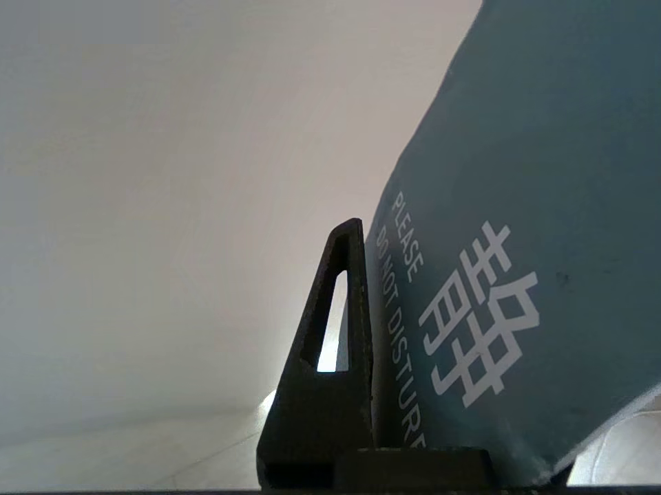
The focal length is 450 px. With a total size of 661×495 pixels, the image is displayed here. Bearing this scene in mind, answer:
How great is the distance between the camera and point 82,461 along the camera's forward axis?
84.0 cm

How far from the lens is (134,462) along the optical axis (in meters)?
0.871

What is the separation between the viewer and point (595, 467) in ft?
4.362

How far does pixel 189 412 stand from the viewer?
908mm

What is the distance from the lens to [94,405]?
0.738 m

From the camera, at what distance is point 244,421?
0.990 meters

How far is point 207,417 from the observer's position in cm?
96.3

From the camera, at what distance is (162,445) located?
90.2 centimetres

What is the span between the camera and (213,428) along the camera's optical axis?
0.956 meters

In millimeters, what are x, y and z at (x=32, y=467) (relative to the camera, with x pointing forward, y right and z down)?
(809, -529, 393)
